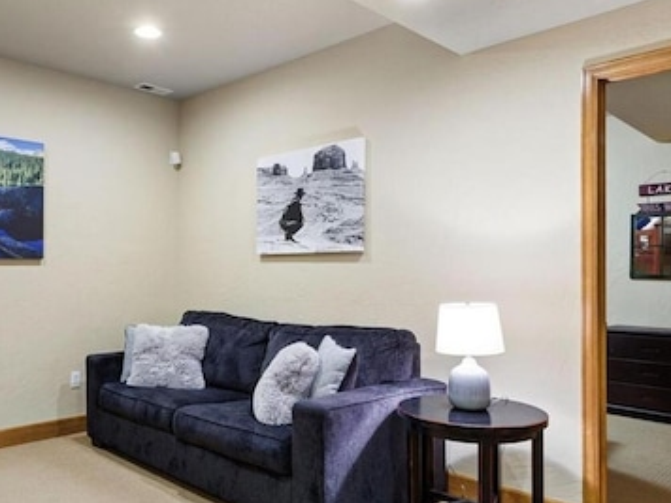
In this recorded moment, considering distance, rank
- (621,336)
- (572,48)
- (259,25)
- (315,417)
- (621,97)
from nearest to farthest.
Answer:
1. (315,417)
2. (572,48)
3. (259,25)
4. (621,97)
5. (621,336)

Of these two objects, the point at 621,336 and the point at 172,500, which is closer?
the point at 172,500

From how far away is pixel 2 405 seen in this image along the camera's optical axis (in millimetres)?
3845

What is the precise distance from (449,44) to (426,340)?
1.54 meters

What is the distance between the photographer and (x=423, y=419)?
2595mm

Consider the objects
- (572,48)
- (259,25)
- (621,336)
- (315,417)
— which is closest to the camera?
(315,417)

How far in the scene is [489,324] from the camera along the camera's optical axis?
2.75m

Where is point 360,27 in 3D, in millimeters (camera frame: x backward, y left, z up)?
(-3719, -129, 1299)

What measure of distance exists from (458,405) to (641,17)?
1.83m

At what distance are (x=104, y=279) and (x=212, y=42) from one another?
191 centimetres

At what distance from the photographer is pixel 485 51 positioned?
3.33m

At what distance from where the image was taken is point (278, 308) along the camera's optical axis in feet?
14.0

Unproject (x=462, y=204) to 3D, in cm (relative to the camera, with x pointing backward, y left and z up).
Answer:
(-339, -65, 24)

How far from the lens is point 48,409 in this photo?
4098 millimetres

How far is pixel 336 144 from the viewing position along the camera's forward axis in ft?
12.9

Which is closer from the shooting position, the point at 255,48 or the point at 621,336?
the point at 255,48

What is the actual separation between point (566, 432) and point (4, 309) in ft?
11.2

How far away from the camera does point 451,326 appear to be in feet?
9.06

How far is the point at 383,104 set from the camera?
374 centimetres

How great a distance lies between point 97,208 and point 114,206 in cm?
15

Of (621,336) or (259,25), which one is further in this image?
(621,336)

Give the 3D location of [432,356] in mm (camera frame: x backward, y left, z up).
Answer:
(-3475, -515, -581)

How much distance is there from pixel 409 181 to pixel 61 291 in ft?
8.28
